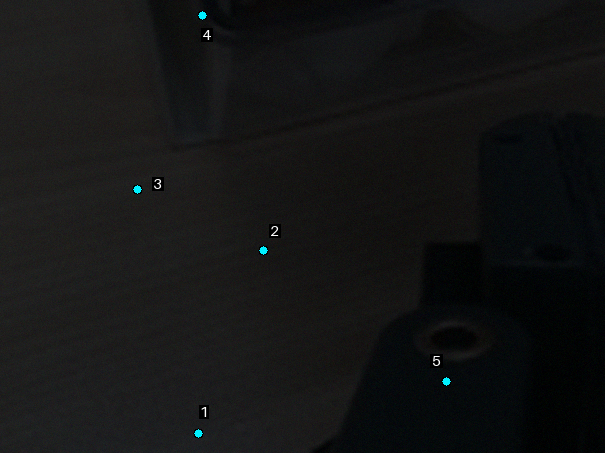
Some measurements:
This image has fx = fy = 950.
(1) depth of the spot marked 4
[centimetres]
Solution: around 13.9 centimetres
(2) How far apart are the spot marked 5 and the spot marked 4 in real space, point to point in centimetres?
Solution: around 8.2 centimetres
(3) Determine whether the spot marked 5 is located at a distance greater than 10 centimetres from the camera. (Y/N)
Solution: N
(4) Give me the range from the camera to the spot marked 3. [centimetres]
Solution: around 21.8 centimetres
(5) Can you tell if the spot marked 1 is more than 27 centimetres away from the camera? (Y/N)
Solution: N
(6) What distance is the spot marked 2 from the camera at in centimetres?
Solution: around 20.8 centimetres
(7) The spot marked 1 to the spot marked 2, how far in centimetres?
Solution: around 4.2 centimetres
